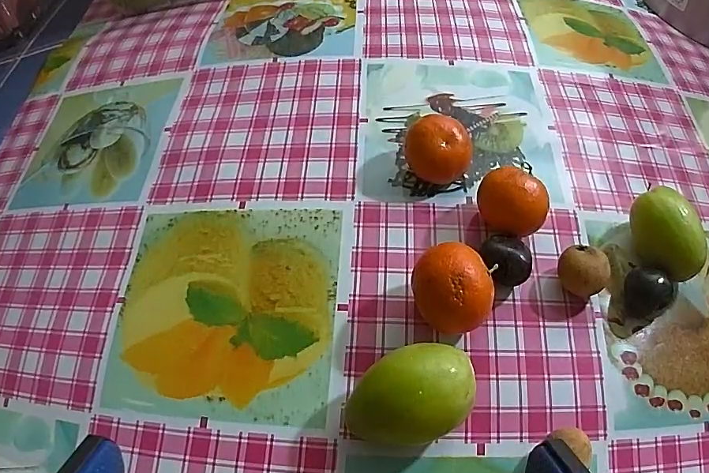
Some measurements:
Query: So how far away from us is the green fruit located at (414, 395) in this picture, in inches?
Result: 6.7 inches
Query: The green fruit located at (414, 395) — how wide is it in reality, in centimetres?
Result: 4.7 centimetres
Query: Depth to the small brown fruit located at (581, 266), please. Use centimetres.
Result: 19.9 centimetres
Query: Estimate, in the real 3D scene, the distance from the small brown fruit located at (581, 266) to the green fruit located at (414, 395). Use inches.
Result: 4.0 inches
